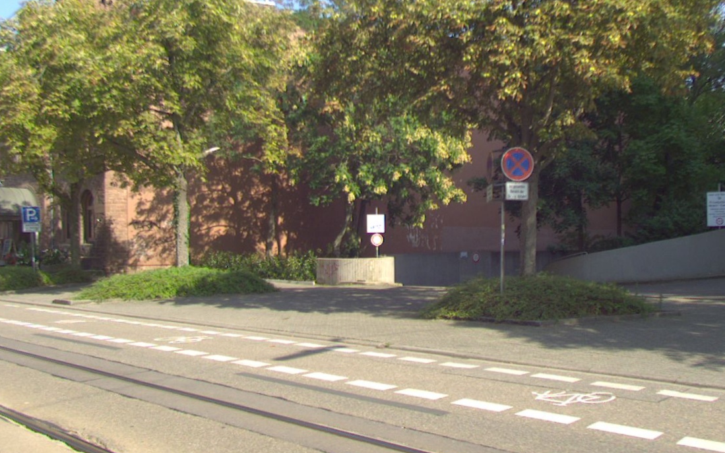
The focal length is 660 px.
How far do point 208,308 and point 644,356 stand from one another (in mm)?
11473

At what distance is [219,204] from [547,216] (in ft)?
52.7

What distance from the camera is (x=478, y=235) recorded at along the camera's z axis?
1473 inches

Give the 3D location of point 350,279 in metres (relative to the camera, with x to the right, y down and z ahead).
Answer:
(-0.40, 1.80, 22.75)

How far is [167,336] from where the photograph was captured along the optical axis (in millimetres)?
11834

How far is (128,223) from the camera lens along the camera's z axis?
3097 centimetres

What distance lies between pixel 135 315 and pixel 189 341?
548cm

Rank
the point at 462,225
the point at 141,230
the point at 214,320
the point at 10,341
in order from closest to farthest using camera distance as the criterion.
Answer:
the point at 10,341, the point at 214,320, the point at 141,230, the point at 462,225

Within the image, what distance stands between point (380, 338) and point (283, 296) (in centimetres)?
991

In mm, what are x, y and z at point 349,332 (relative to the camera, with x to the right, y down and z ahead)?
(-227, 1831, 11653)

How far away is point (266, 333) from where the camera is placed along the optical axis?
39.9 ft

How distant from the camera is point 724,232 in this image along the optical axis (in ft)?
75.4

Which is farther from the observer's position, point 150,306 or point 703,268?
point 703,268

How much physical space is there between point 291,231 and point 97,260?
9222mm

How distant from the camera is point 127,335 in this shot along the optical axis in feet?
38.6

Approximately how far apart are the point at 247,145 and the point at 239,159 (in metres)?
1.14

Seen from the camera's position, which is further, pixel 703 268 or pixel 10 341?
pixel 703 268

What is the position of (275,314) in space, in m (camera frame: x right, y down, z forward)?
(-1.95, 1.93, 14.80)

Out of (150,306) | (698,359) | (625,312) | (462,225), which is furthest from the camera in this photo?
(462,225)

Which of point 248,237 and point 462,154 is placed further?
point 248,237

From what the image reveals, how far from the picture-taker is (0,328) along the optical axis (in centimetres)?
1331

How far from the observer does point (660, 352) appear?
28.9ft

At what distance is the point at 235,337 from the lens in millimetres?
11523
